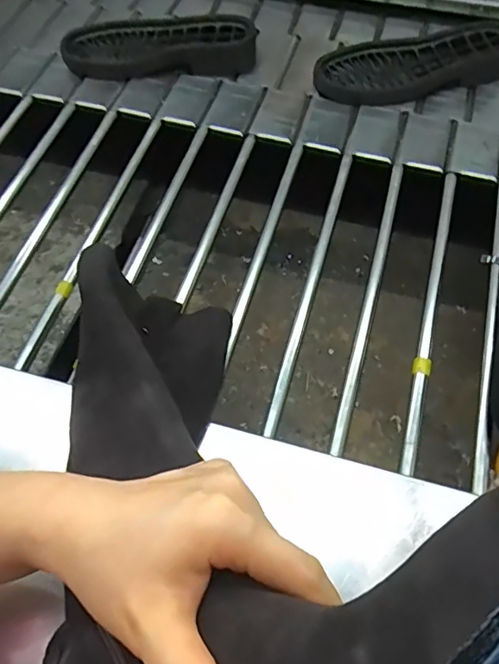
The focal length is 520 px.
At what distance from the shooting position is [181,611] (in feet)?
0.651

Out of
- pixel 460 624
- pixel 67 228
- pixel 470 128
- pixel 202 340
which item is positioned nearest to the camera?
pixel 460 624

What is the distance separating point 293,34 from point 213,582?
2.563 ft

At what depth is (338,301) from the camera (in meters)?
0.768

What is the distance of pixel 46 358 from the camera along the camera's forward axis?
0.719 m

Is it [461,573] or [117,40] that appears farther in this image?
[117,40]

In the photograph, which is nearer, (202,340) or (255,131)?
(202,340)

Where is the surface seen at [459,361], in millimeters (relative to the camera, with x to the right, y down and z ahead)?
(295, 42, 723)

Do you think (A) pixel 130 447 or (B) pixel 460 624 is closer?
(B) pixel 460 624

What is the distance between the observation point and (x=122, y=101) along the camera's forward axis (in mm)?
709

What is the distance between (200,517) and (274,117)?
596 mm

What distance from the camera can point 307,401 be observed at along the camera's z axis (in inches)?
27.30

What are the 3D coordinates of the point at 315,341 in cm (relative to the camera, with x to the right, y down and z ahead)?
(9.5, 1.4, 74.3)

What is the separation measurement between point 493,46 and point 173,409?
69.0 cm

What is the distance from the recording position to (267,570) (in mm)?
205

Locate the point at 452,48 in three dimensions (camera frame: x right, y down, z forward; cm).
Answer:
(27.3, -38.1, 69.3)

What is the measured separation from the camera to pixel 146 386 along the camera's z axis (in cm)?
33.5

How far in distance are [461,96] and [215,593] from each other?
2.304 ft

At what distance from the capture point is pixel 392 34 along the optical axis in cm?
75.6

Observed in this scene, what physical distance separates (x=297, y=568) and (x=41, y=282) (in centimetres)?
67.2

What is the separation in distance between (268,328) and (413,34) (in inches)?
18.95

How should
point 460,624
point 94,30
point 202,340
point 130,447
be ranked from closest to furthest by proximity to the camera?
point 460,624 → point 130,447 → point 202,340 → point 94,30

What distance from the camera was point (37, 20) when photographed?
0.796 meters
